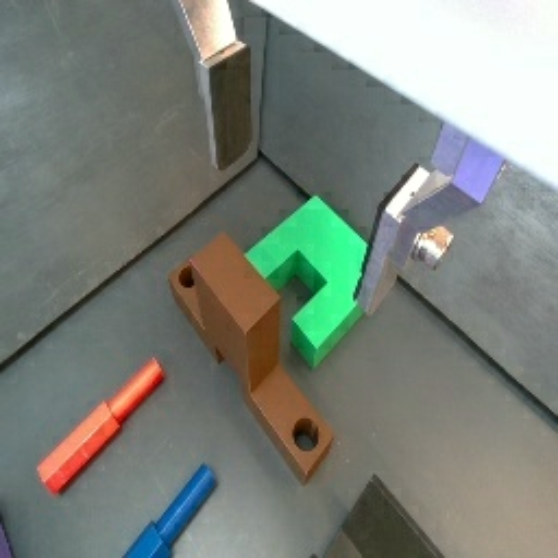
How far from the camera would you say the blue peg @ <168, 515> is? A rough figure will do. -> 24 cm or so.
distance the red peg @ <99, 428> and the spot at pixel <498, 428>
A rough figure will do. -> Around 32 cm.
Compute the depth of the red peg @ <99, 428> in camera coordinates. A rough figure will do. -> It's roughly 26 cm from the lens.
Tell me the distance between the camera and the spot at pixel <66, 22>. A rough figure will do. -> Looks like 30 cm.
